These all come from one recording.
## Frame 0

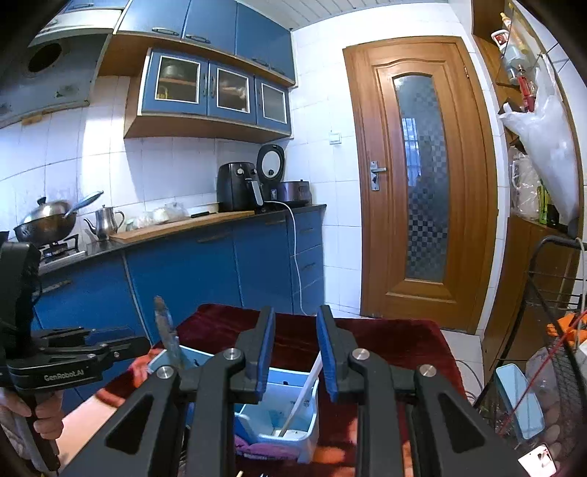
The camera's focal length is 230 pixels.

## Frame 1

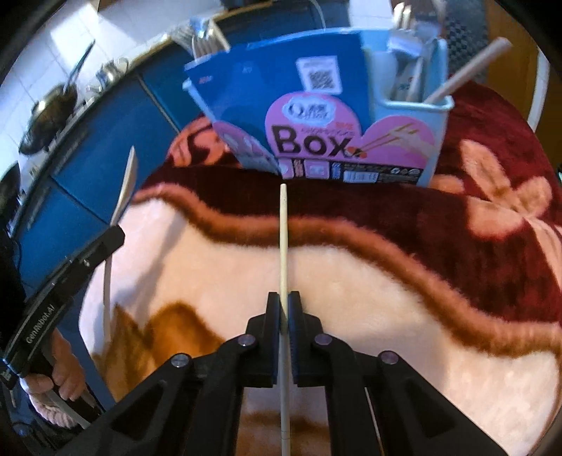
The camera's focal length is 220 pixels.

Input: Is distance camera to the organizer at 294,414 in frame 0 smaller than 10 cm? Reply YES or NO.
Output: NO
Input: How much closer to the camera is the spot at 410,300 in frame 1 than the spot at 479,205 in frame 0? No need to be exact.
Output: 82 cm
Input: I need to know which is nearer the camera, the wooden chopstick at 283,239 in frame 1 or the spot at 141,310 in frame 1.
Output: the wooden chopstick at 283,239 in frame 1
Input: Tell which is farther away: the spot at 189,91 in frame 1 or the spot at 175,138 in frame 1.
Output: the spot at 175,138 in frame 1
